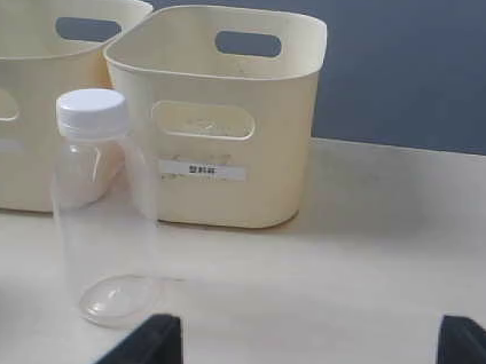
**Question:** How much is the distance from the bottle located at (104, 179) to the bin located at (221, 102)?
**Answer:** 12.2 centimetres

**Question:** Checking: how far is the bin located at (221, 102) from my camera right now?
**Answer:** 42.6 centimetres

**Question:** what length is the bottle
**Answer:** 15.9 centimetres

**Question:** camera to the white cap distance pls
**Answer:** 32.0 centimetres

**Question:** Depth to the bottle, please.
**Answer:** 33.6 centimetres

